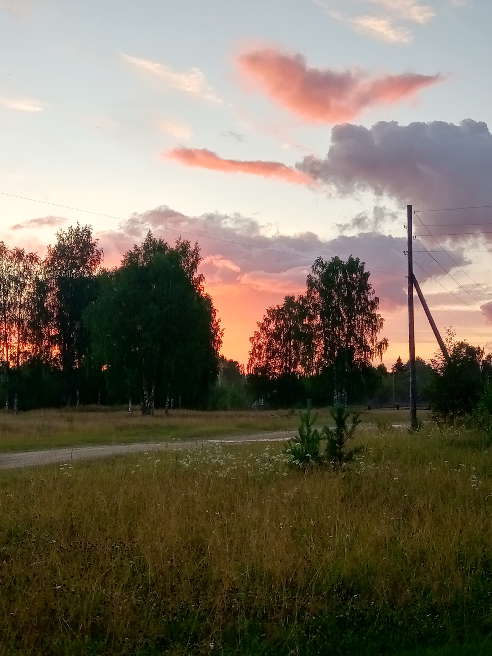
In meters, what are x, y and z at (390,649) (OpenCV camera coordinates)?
(1.22, 2.71, 5.18)

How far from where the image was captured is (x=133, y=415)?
1505 inches

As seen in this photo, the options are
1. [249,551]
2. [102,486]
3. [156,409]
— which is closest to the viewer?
[249,551]

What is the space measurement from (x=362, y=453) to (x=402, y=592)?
7.39 m

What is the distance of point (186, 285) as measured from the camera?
3934cm

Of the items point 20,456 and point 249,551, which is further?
point 20,456

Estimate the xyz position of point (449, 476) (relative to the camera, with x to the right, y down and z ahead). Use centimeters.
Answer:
(349, 255, 1056)

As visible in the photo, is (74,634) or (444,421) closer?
(74,634)

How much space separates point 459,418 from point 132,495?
54.6 feet

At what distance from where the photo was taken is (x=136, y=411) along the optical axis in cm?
4388

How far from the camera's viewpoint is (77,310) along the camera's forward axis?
167 ft

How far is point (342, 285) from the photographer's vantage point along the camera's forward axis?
51281 millimetres

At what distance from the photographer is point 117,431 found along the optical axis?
87.2ft

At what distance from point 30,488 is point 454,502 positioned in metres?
6.42

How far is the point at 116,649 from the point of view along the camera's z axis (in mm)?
4840

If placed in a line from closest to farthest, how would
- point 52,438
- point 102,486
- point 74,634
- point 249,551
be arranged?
point 74,634
point 249,551
point 102,486
point 52,438

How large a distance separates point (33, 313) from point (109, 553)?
4579cm

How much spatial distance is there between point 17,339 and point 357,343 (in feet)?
90.2

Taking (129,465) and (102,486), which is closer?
(102,486)

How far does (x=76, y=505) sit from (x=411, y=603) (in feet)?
14.7

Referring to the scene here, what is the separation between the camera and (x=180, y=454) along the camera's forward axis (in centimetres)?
1473

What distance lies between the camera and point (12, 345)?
49.1 m

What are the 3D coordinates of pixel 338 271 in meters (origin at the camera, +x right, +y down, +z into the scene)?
(7.75, -4.69, 51.22)
